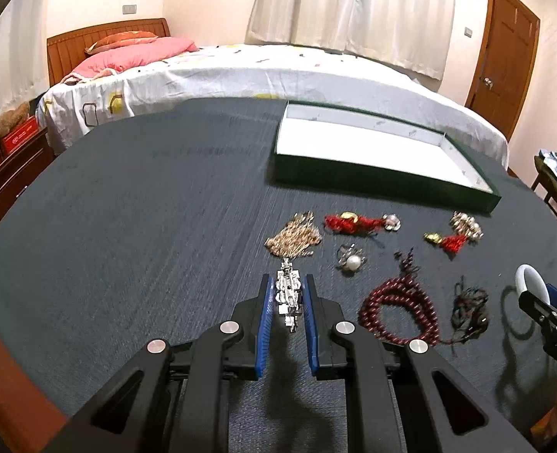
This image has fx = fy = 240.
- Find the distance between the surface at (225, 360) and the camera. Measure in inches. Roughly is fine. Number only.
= 3
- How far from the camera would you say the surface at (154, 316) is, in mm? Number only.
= 142
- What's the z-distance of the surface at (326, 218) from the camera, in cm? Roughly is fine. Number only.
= 21
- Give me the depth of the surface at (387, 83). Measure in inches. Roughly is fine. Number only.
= 20
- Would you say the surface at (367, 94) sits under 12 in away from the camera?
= no
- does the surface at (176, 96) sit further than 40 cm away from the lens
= yes
